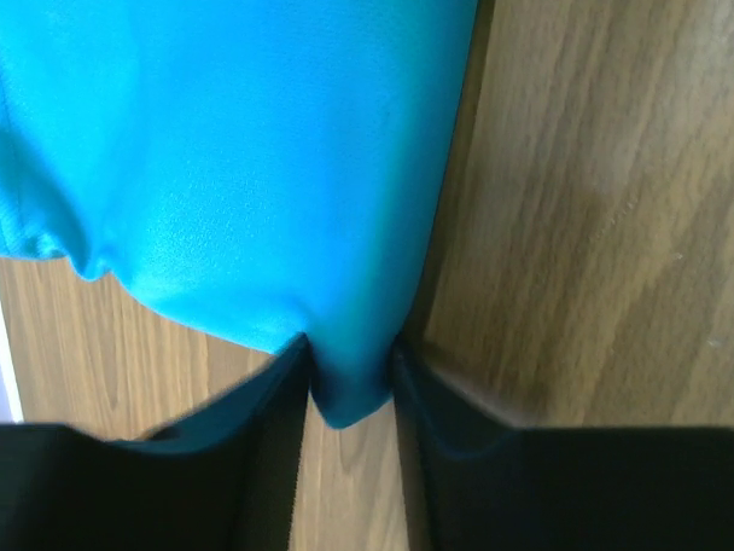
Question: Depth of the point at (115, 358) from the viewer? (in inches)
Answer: 10.4 in or so.

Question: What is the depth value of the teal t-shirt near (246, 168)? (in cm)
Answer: Approximately 13.8 cm.

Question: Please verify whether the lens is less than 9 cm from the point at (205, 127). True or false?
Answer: False

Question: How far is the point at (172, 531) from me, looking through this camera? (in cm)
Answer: Its depth is about 5.1 cm.

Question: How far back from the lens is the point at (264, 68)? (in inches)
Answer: I'd estimate 4.9 in.

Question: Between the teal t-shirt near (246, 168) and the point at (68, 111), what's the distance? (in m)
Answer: I'd say 0.088 m.

